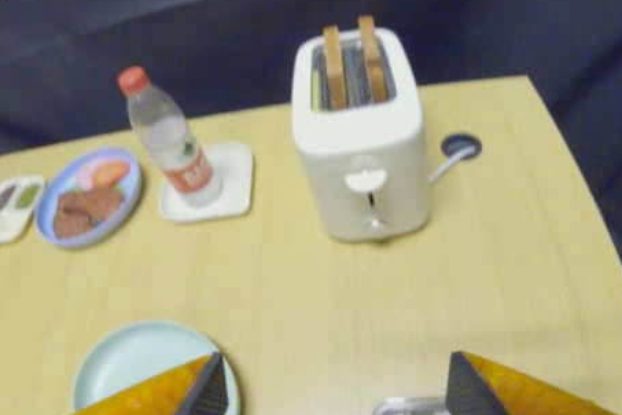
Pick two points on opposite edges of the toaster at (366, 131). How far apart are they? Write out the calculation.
Real size: about 11.7 cm
Edge pixels: (298, 152), (423, 114)
Size in the image = sqrt((423 - 298)^2 + (152 - 114)^2) = 131 px
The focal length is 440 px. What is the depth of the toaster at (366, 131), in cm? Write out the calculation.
Depth = focal length * real size / size in the image = 440 * 11.7 / 131 = 39.3 cm
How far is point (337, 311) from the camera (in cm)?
43.8
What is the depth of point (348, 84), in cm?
42.1
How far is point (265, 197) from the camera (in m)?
0.570
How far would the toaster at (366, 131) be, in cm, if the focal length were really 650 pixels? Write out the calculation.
Depth = focal length * real size / size in the image = 650 * 11.7 / 131 = 58.1 cm
